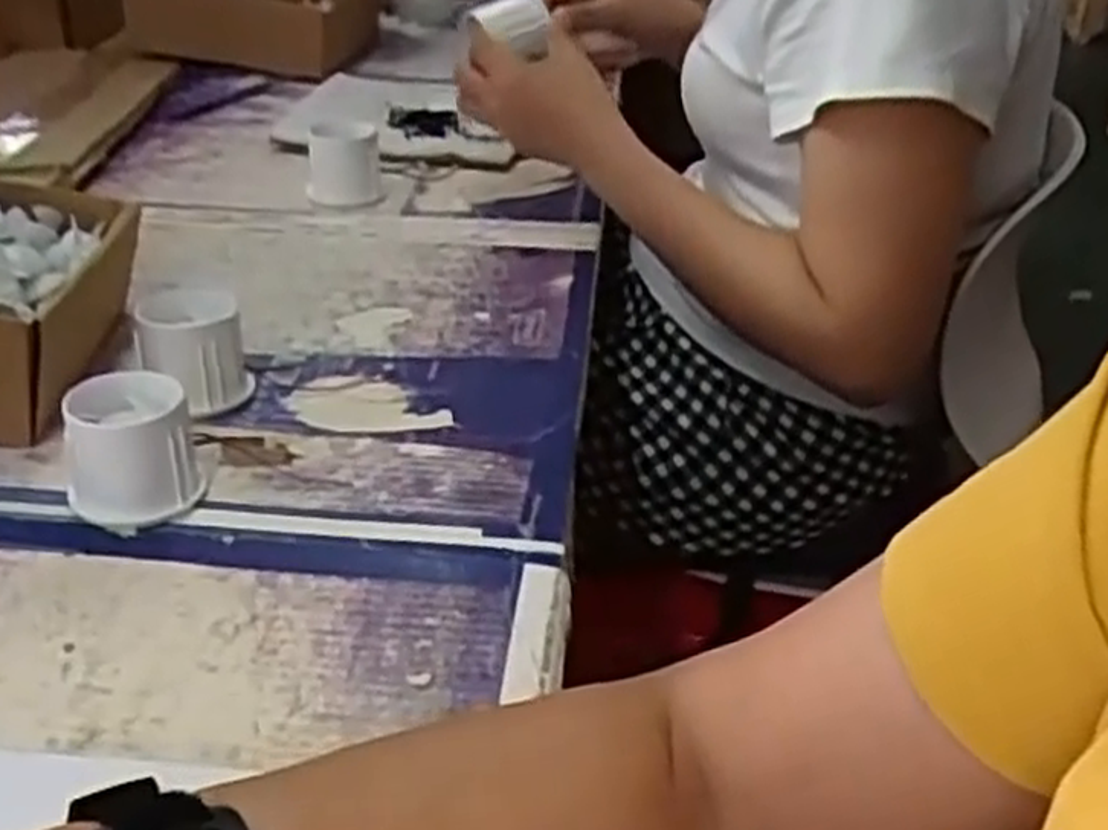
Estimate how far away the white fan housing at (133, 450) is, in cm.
51.6
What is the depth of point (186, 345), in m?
0.58
